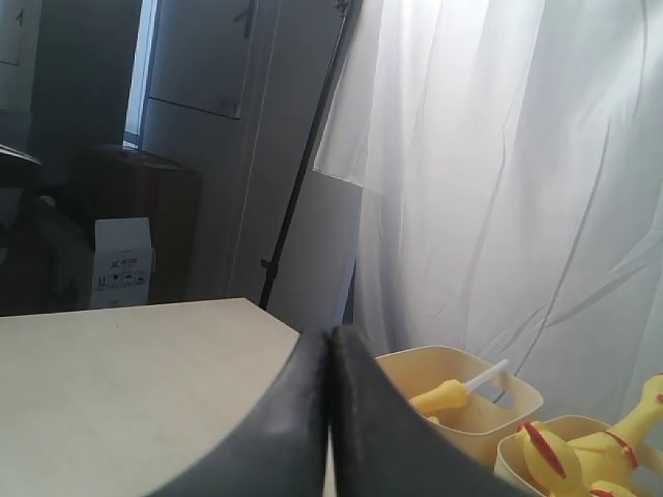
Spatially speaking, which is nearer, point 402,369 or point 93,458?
point 93,458

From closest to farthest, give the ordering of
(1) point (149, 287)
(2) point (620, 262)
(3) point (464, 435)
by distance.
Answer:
(3) point (464, 435)
(2) point (620, 262)
(1) point (149, 287)

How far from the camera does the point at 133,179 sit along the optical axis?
201.3 centimetres

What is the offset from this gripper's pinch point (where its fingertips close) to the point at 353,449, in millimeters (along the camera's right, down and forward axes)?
(4, -1, -49)

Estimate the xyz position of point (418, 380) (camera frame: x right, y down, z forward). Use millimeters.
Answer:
(134, 235, 779)

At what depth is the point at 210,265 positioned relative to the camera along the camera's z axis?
2150mm

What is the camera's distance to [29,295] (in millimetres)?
1887

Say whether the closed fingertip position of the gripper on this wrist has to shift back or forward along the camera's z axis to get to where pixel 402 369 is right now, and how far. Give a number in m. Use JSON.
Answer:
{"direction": "forward", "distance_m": 0.627}

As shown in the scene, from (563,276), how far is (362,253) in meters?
0.563

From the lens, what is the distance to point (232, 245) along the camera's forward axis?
6.689 feet

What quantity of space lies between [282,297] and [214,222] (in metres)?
0.543

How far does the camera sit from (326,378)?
9.4 cm

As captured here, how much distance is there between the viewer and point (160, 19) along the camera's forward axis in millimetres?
2497

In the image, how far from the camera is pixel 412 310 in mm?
1132

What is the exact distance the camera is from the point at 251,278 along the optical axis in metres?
1.948

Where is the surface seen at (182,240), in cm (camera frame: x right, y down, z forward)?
(-62.7, 6.1, 217.9)

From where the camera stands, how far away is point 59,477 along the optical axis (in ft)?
1.839

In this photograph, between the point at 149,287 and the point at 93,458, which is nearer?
the point at 93,458

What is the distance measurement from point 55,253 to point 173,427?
147.3 cm

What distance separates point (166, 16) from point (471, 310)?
84.14 inches

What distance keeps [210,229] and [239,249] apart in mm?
225

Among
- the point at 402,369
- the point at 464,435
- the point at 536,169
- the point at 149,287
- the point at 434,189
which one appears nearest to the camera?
the point at 464,435

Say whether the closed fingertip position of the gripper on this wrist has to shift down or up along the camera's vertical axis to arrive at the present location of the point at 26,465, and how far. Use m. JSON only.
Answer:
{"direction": "down", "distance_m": 0.232}

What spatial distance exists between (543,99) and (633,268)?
1.057 feet

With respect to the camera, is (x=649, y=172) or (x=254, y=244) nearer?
(x=649, y=172)

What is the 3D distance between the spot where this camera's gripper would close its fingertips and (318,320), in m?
1.531

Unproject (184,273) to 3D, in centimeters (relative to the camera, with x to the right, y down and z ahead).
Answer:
(-62.7, 20.5, 221.1)
